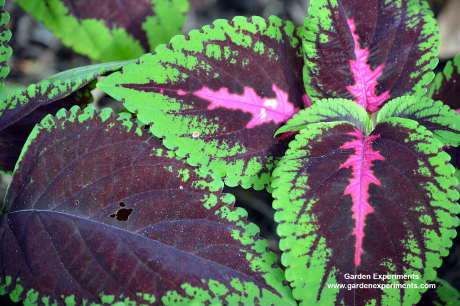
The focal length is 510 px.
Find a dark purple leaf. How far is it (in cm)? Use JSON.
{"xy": [221, 95], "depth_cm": 18.2}
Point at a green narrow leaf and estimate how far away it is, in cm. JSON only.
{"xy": [329, 115], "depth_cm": 18.5}
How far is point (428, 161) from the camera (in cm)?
16.7
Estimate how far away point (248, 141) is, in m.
0.18
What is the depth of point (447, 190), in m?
0.16
